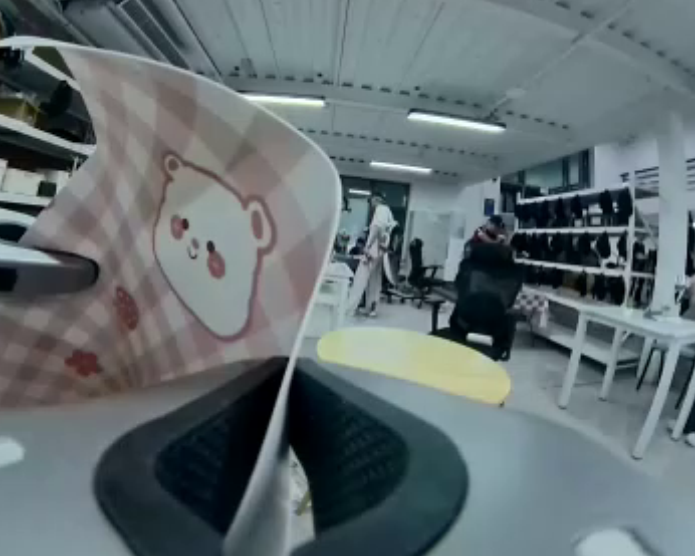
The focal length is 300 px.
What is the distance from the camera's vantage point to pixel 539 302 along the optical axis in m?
3.503

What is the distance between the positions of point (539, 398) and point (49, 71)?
425.7cm

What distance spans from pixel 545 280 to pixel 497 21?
3231 millimetres

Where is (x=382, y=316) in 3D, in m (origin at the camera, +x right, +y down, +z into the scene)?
(0.514, 0.560, 4.521)

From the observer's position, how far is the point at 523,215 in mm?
4196

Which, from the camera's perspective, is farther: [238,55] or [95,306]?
[238,55]

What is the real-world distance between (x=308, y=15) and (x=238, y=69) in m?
1.421

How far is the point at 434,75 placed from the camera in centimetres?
282.3

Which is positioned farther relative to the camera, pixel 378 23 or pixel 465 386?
pixel 378 23

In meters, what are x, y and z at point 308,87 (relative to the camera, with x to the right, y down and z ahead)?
(-0.429, -2.344, 3.213)

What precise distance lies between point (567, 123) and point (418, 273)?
337.9cm

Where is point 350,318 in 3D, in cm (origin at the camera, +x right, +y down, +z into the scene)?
(4.5, 54.4, 416.3)

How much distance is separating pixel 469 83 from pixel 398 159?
2208 millimetres

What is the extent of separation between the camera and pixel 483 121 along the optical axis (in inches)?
125.04

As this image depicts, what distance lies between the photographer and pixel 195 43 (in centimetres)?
219.5

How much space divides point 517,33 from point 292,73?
8.084 ft

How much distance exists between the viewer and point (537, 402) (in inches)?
88.70

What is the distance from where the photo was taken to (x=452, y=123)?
3.227 m

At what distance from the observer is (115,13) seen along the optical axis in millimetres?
1349

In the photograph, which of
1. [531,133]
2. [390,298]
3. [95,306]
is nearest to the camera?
[95,306]

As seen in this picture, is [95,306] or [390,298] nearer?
[95,306]

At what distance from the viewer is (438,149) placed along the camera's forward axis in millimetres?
5152

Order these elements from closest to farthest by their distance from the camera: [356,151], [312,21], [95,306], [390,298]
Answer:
[95,306] → [312,21] → [356,151] → [390,298]
